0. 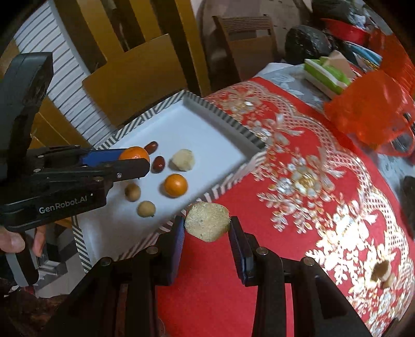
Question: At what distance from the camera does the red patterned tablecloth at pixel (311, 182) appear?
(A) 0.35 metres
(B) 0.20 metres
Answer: (B)

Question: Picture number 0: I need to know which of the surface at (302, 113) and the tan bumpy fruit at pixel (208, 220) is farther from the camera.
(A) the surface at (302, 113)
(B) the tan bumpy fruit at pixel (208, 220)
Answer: (A)

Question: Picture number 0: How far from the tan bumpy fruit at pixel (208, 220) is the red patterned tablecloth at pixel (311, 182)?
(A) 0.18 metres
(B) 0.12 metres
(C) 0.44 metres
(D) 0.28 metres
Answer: (A)

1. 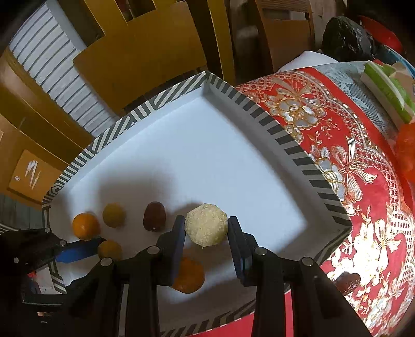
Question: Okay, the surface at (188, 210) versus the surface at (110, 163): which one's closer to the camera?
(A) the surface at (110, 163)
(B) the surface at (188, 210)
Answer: (B)

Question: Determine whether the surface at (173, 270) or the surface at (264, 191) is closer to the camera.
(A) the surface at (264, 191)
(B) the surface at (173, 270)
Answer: (B)

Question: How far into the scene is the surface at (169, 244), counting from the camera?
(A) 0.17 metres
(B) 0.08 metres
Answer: (B)

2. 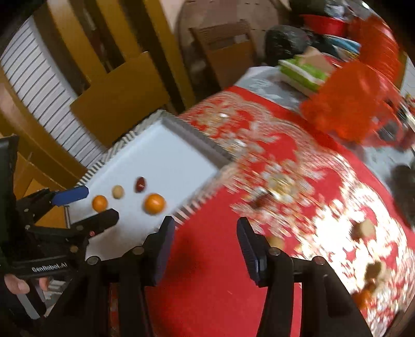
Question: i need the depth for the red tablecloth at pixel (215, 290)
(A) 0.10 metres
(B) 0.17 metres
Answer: (B)

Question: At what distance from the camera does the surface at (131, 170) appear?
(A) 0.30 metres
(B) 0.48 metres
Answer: (A)

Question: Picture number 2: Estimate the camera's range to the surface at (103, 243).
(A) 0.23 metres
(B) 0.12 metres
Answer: (A)

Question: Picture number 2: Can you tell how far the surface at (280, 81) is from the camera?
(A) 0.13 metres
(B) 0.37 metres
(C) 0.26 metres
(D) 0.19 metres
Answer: (B)

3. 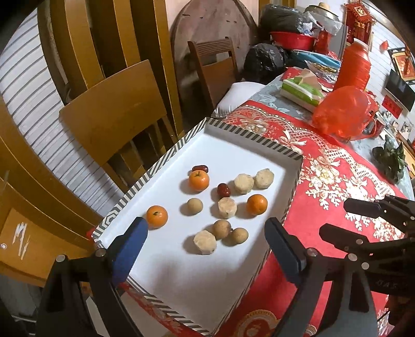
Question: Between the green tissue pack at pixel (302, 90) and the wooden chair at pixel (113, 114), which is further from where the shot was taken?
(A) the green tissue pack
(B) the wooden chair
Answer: (B)

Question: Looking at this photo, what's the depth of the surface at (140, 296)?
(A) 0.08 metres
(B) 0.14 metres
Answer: (B)

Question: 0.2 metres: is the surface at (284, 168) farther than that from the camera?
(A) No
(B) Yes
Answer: (B)

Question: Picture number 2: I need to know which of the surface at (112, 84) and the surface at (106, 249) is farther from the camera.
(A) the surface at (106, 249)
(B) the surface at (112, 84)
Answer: (B)

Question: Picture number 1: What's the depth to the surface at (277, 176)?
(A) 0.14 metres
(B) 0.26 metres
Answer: (A)

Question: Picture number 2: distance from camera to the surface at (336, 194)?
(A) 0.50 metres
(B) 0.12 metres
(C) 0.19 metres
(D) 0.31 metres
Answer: (C)

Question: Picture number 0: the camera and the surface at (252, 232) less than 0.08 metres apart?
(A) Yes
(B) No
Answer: (B)

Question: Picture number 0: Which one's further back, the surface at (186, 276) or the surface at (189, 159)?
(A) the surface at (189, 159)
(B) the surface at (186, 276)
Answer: (A)

